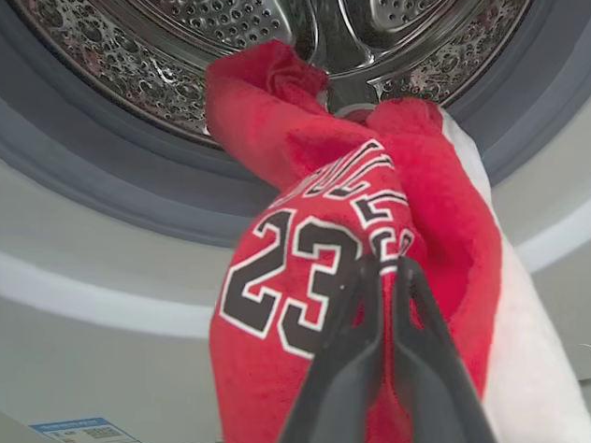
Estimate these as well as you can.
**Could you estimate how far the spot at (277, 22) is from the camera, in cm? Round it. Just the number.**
56

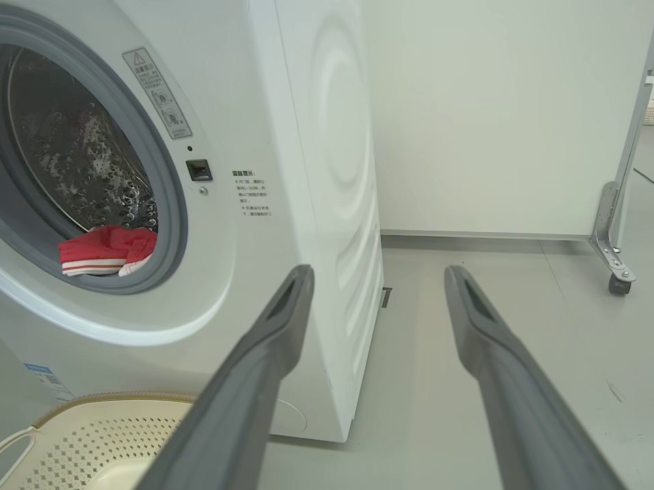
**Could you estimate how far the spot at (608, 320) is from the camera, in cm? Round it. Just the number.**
66

